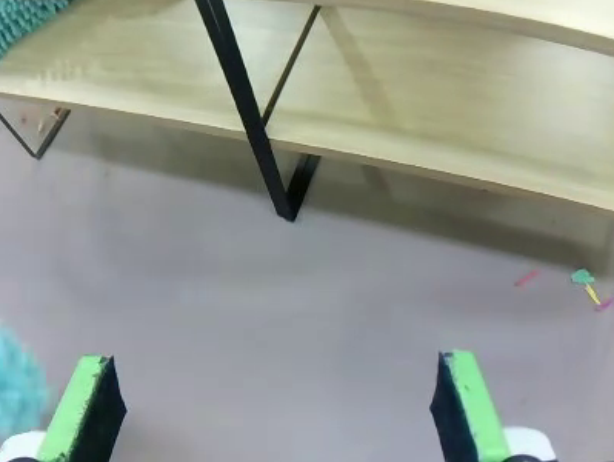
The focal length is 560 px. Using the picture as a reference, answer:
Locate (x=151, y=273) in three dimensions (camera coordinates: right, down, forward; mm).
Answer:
(-185, 51, 644)

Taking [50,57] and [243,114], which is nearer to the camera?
[243,114]

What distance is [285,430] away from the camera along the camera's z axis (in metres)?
0.543

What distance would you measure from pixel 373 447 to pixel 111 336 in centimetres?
32.3

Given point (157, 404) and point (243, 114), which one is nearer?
point (243, 114)

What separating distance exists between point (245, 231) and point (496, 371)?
0.325 metres

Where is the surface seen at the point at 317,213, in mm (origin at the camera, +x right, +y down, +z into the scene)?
(13, -21, 649)

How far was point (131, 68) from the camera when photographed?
0.586 m

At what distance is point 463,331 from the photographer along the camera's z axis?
561mm

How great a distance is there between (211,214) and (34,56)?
313mm

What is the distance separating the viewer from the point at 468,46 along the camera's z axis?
1.725 ft

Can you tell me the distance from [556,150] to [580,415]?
26.8 cm

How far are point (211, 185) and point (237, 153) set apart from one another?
0.056m

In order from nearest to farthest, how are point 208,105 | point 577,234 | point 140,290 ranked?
point 208,105, point 577,234, point 140,290

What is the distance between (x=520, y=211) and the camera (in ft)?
2.004

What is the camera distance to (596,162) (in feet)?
1.469

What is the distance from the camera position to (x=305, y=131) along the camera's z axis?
505 millimetres

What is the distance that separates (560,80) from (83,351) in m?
0.601

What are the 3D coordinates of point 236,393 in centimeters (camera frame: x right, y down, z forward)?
(-7.3, 17.2, 56.6)

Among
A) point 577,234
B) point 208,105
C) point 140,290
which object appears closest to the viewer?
point 208,105

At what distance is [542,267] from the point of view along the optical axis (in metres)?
0.577

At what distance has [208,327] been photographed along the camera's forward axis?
605 millimetres

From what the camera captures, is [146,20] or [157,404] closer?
[157,404]
